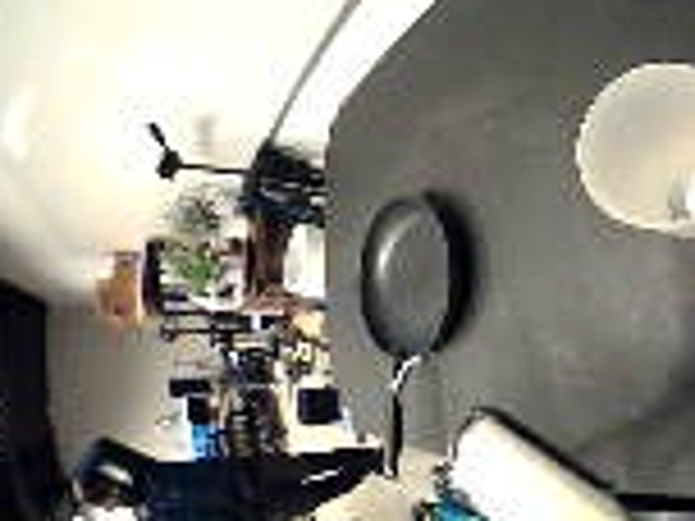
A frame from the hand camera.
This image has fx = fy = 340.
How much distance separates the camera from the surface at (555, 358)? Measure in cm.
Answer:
roughly 33.3 centimeters
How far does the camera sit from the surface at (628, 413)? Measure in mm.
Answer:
roughly 246 millimeters
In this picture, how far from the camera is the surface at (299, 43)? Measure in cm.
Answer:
roughly 84.5 centimeters
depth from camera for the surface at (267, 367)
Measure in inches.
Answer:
roughly 224.0 inches
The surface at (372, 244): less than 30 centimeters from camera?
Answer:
no
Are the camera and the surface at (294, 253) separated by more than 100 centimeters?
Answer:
yes
